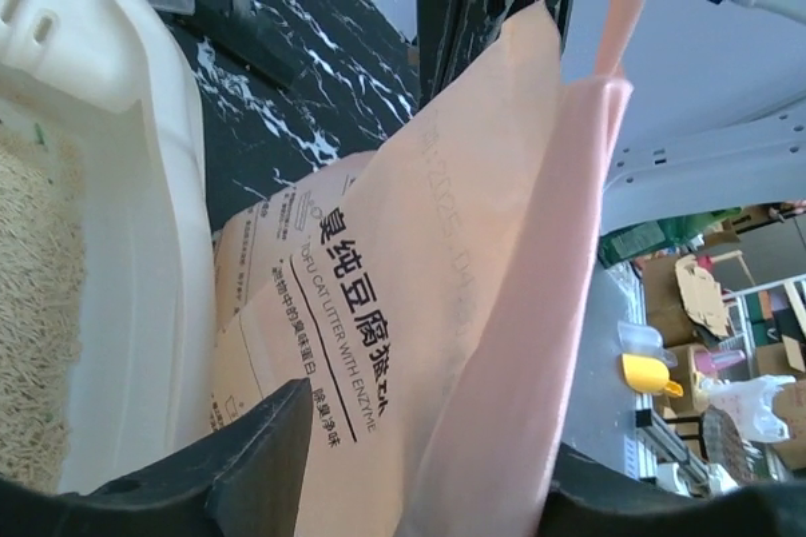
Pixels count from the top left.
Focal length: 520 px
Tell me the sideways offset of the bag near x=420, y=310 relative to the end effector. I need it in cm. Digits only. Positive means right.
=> 1.0
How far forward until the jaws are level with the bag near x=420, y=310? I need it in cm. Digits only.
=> 1.9
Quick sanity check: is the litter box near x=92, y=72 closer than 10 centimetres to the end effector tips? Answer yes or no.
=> no
